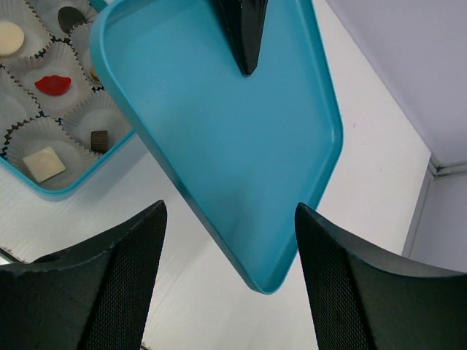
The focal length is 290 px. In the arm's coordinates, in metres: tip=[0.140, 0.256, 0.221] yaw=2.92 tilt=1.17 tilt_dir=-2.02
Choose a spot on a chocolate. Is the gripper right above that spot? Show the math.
Chocolate: pixel (99, 138)
Going straight down, the gripper lands at: (216, 211)
Error right in the picture ~ -0.060 m
Error up in the picture ~ 0.093 m
Picture right, in the arm's axes = (cos(yaw), sin(yaw)) = (cos(2.92), sin(2.92)) = (-0.976, 0.220)
Picture up, in the arm's axes = (-sin(yaw), cos(yaw)) = (-0.220, -0.976)
Move = error right * picture right + error up * picture up = -0.060 * (-0.976, 0.220) + 0.093 * (-0.220, -0.976) = (0.038, -0.104) m
Goal = tip + move = (0.140, 0.256) + (0.038, -0.104) = (0.178, 0.152) m
Distance to move = sqrt(0.038**2 + (-0.104)**2) = 0.111 m
Lined up (within 0.02 m)? 0.111 >= 0.02, so no
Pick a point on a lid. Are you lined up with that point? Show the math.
Lid: pixel (249, 147)
Going straight down, the gripper lands at: (216, 211)
Error right in the picture ~ 0.023 m
Error up in the picture ~ 0.043 m
Picture right, in the arm's axes = (cos(yaw), sin(yaw)) = (cos(2.92), sin(2.92)) = (-0.976, 0.220)
Picture up, in the arm's axes = (-sin(yaw), cos(yaw)) = (-0.220, -0.976)
Move = error right * picture right + error up * picture up = 0.023 * (-0.976, 0.220) + 0.043 * (-0.220, -0.976) = (-0.032, -0.037) m
Goal = tip + move = (0.140, 0.256) + (-0.032, -0.037) = (0.108, 0.219) m
Distance to move = sqrt((-0.032)**2 + (-0.037)**2) = 0.049 m
Lined up (within 0.02 m)? 0.049 >= 0.02, so no
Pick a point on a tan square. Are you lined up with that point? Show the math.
Tan square: pixel (44, 164)
Going straight down, the gripper lands at: (216, 211)
Error right in the picture ~ -0.105 m
Error up in the picture ~ 0.056 m
Picture right, in the arm's axes = (cos(yaw), sin(yaw)) = (cos(2.92), sin(2.92)) = (-0.976, 0.220)
Picture up, in the arm's axes = (-sin(yaw), cos(yaw)) = (-0.220, -0.976)
Move = error right * picture right + error up * picture up = -0.105 * (-0.976, 0.220) + 0.056 * (-0.220, -0.976) = (0.090, -0.078) m
Goal = tip + move = (0.140, 0.256) + (0.090, -0.078) = (0.230, 0.178) m
Distance to move = sqrt(0.090**2 + (-0.078)**2) = 0.119 m
Lined up (within 0.02 m)? 0.119 >= 0.02, so no
